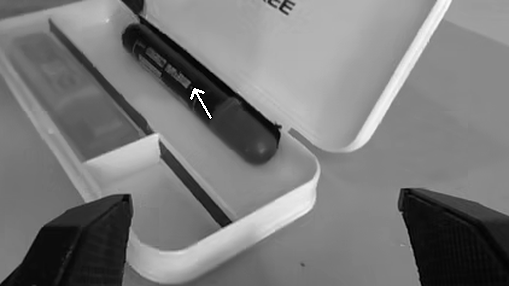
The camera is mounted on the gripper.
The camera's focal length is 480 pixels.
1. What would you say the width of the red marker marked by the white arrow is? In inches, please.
0.7
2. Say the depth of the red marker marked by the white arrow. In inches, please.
9.3
